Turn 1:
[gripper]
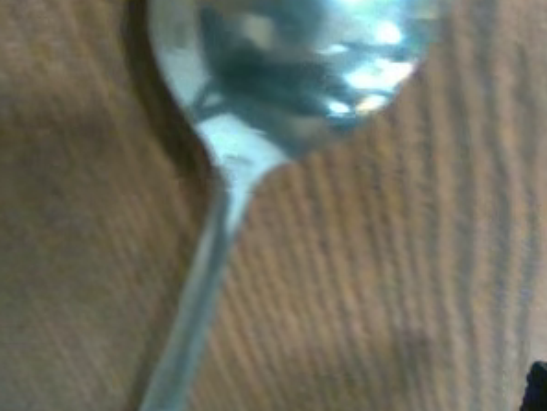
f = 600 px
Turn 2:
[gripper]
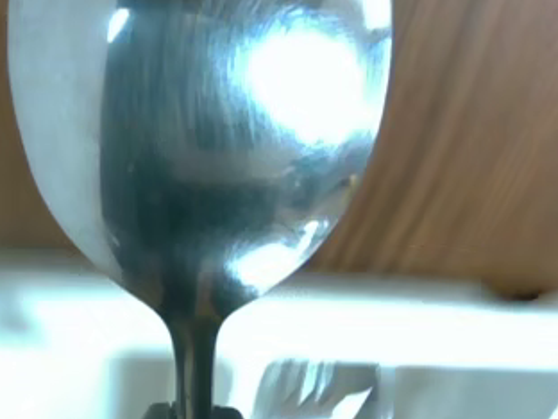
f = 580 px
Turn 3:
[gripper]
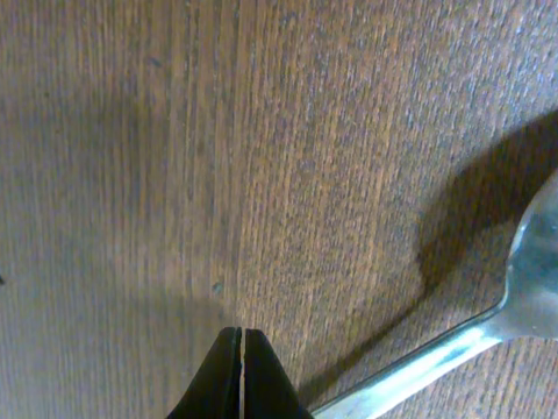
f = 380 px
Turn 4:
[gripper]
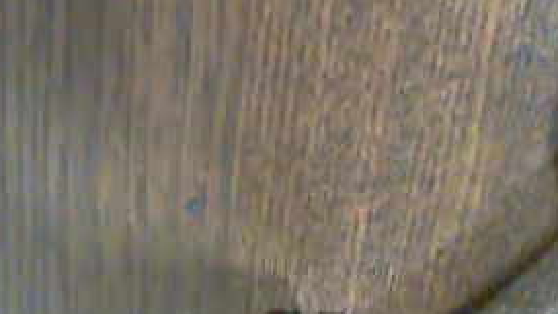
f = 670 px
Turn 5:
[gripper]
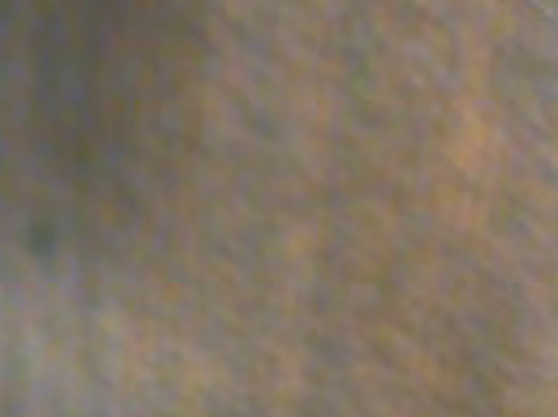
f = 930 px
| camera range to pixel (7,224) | 0.099 m |
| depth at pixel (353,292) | 0.088 m |
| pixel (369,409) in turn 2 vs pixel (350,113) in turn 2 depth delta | 0.169 m |
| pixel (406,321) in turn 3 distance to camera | 0.103 m |
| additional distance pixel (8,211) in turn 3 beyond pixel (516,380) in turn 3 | 0.021 m |
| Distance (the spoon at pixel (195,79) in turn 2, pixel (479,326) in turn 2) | 0.121 m |
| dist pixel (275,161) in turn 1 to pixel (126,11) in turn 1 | 0.035 m |
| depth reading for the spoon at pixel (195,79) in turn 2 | 0.071 m |
